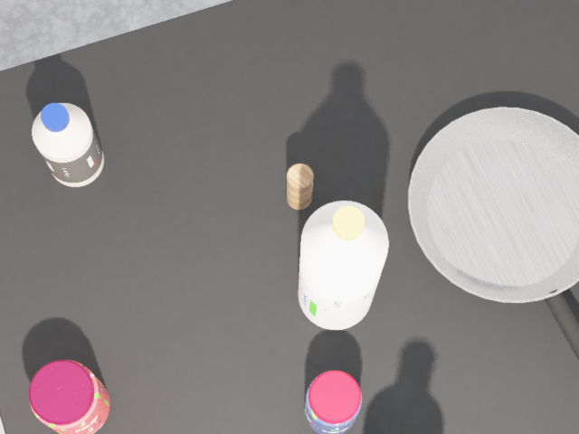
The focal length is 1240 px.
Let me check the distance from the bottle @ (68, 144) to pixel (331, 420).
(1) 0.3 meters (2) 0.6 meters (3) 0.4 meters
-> (3) 0.4 meters
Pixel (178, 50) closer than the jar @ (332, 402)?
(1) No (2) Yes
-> (1) No
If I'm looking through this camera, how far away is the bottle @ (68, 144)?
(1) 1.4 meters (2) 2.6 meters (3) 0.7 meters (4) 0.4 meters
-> (1) 1.4 meters
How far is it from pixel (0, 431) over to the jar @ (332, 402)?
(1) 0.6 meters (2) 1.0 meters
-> (2) 1.0 meters
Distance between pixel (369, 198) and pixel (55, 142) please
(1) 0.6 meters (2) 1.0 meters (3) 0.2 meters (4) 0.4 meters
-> (4) 0.4 meters
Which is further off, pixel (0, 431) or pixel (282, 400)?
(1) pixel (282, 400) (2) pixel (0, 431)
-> (2) pixel (0, 431)
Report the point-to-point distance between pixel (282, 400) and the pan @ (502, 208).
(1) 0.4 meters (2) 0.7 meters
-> (1) 0.4 meters
